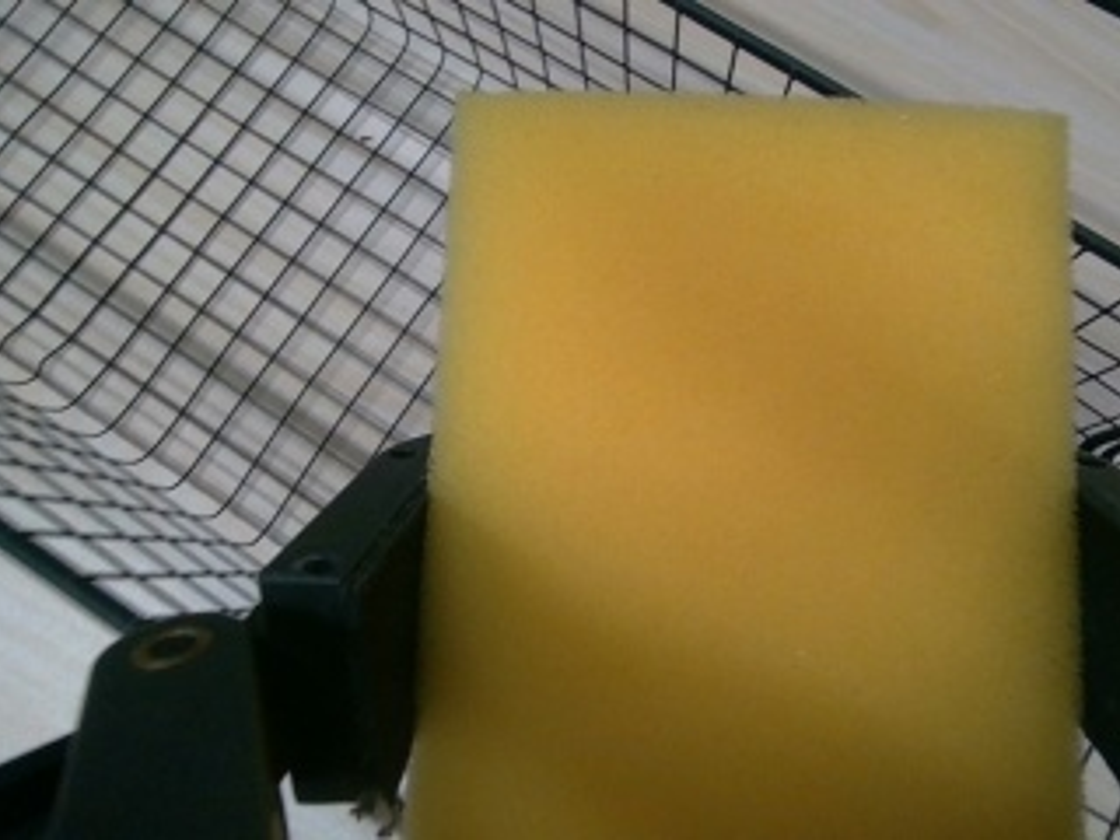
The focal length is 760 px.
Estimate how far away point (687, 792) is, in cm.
7.2
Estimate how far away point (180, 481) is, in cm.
20.5
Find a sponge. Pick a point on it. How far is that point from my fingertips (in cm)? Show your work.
Where the fingertips would meet: pixel (716, 464), depth ≈ 11.2 cm
Sponge: pixel (757, 474), depth ≈ 7.4 cm
Ahead = object depth − fingertip depth = 7.4 − 11.2 = -3.8 cm
Right of the fingertips ≈ 0.1 cm
Down from the fingertips ≈ -0.1 cm
Total distance = √(ahead² + right² + down²) = √((-3.8)² + 0.1² + (-0.1)²) = 3.8 cm
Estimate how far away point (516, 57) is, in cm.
22.6
